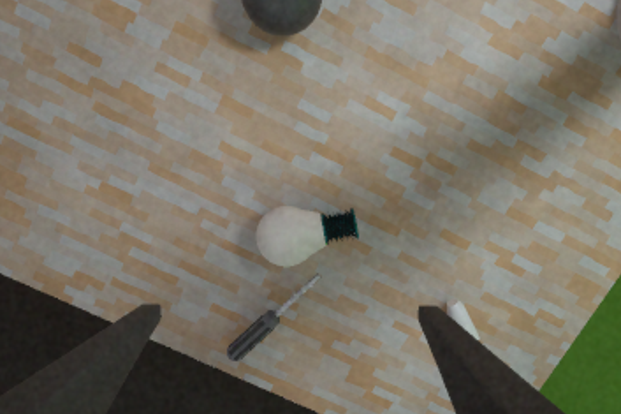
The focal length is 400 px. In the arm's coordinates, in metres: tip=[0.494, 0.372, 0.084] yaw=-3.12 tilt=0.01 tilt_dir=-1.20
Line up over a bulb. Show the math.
Bulb: at (299, 233)
Spot straight below the gripper: (301, 219)
Offset right in the image ≈ -0.001 m
Offset up in the image ≈ -0.008 m
Image right, in the arm's axes = (cos(yaw), sin(yaw)) = (cos(-3.12), sin(-3.12)) = (-1.000, -0.022)
Image up, in the arm's axes = (-sin(yaw), cos(yaw)) = (0.022, -1.000)
Move = offset right · image right + offset up · image up = -0.001 · (-1.000, -0.022) + (-0.008) · (0.022, -1.000) = (0.001, 0.008) m
New position = tip + move = (0.494, 0.372) + (0.001, 0.008) = (0.495, 0.380) m
Length of the move = √(0.001² + 0.008²) = 0.008 m
Lined up to begin with (within 0.02 m)? 0.008 < 0.02, so yes
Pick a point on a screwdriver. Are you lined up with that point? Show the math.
Screwdriver: at (263, 326)
Spot straight below the gripper: (301, 219)
Offset right in the image ≈ -0.033 m
Offset up in the image ≈ -0.100 m
Image right, in the arm's axes = (cos(yaw), sin(yaw)) = (cos(-3.12), sin(-3.12)) = (-1.000, -0.022)
Image up, in the arm's axes = (-sin(yaw), cos(yaw)) = (0.022, -1.000)
Move = offset right · image right + offset up · image up = -0.033 · (-1.000, -0.022) + (-0.100) · (0.022, -1.000) = (0.031, 0.101) m
New position = tip + move = (0.494, 0.372) + (0.031, 0.101) = (0.525, 0.473) m
Length of the move = √(0.031² + 0.101²) = 0.106 m
Lined up (within 0.02 m)? 0.106 ≥ 0.02, so no
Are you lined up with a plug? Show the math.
Plug: at (461, 316)
Spot straight below the gripper: (301, 219)
Offset right in the image ≈ 0.136 m
Offset up in the image ≈ -0.088 m
Image right, in the arm's axes = (cos(yaw), sin(yaw)) = (cos(-3.12), sin(-3.12)) = (-1.000, -0.022)
Image up, in the arm's axes = (-sin(yaw), cos(yaw)) = (0.022, -1.000)
Move = offset right · image right + offset up · image up = 0.136 · (-1.000, -0.022) + (-0.088) · (0.022, -1.000) = (-0.138, 0.085) m
New position = tip + move = (0.494, 0.372) + (-0.138, 0.085) = (0.356, 0.457) m
Length of the move = √((-0.138)² + 0.085²) = 0.162 m
Lined up (within 0.02 m)? 0.162 ≥ 0.02, so no
